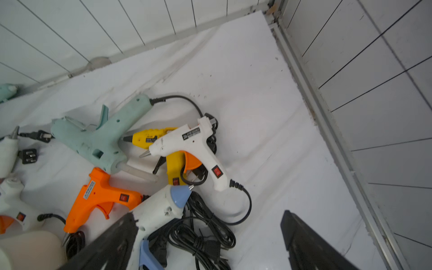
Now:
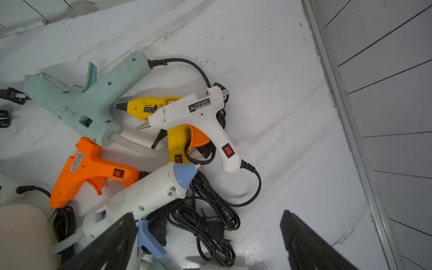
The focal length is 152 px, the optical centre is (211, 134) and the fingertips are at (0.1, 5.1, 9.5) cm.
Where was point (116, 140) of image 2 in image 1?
[123, 168]
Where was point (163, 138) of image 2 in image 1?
[163, 164]
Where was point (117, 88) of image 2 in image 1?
[124, 124]
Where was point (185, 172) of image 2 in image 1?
[180, 193]
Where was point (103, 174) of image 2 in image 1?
[111, 200]
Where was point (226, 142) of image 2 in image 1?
[215, 164]
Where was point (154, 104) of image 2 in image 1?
[155, 135]
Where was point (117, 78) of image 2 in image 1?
[124, 116]
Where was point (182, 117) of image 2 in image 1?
[177, 144]
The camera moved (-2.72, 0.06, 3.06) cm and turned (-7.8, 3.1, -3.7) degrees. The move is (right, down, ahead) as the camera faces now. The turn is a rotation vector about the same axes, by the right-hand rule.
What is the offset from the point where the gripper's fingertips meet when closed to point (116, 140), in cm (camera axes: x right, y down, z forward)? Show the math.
Match in image 1: (123, 168)
Lens distortion: small
With the camera's turn undone = (123, 168) rotated by (7.8, -3.1, 3.7) degrees = (112, 142)
Parallax in x = 112 - 116 = -4 px, too small to triangulate
Depth ≈ 22.1 cm
Right of the camera = (x - centre x) · depth / focal length = (116 - 211) · 22.1 / 152 = -13.8 cm
Down from the camera = (y - centre y) · depth / focal length = (140 - 134) · 22.1 / 152 = 0.9 cm
From the fingertips = (right, down, depth) - fingertips = (-13.8, 0.9, 22.1) - (0.1, 5.1, 9.5) = (-13.9, -4.2, 12.6) cm
Would the fingertips close on that exact spot? no
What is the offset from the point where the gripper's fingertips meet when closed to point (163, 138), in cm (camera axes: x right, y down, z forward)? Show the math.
Match in image 1: (163, 164)
Lens distortion: small
With the camera's turn undone = (163, 164) rotated by (7.8, -3.1, 3.7) degrees = (153, 140)
Parallax in x = 153 - 163 = -10 px
Pixels from centre = 153 - 211 = -58 px
Depth = (focal length · move right - pixels from centre · move ahead) / parallax = (152 · (-2.72) - (-58) · 3.06) / (-10) = (-413.44 - (-177.48)) / (-10) = -235.96 / (-10) = 23.6 cm
Right of the camera = (x - centre x) · depth / focal length = (163 - 211) · 23.6 / 152 = -7.5 cm
Down from the camera = (y - centre y) · depth / focal length = (138 - 134) · 23.6 / 152 = 0.6 cm
From the fingertips = (right, down, depth) - fingertips = (-7.5, 0.6, 23.6) - (0.1, 5.1, 9.5) = (-7.6, -4.5, 14.1) cm
Would the fingertips close on that exact spot? no
